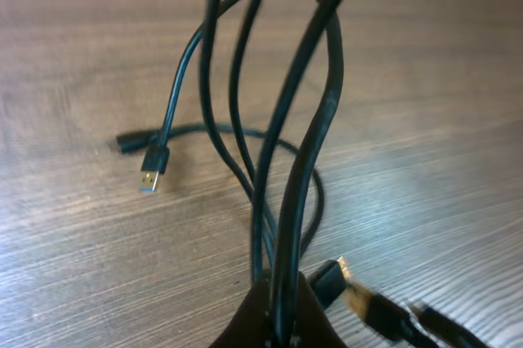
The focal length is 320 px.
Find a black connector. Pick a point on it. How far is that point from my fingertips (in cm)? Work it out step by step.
Where the fingertips would meet: at (281, 285), depth ≈ 9.5 cm
Black connector: at (158, 153), depth ≈ 22.3 cm
Forward = object depth − fingertip depth = 22.3 − 9.5 = 12.8 cm
Right of the fingertips ≈ -8.9 cm
Down from the fingertips ≈ -4.9 cm
Distance = √(forward² + right² + down²) = √(12.8² + (-8.9)² + (-4.9)²) = 16.3 cm
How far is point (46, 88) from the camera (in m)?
0.220
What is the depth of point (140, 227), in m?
0.225
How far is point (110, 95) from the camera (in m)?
0.235
